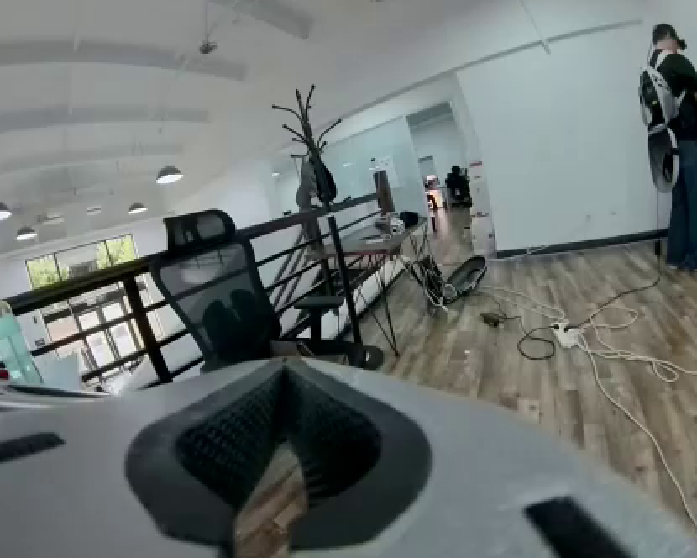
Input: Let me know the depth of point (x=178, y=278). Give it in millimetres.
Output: about 829 millimetres
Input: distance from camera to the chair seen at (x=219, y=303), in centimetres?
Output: about 96 centimetres
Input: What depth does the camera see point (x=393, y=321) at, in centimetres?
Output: about 214 centimetres
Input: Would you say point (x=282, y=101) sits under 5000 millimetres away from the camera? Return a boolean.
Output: true
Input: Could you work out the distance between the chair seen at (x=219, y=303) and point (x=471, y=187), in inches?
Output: about 158 inches
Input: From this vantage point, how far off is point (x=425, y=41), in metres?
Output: about 2.18 metres
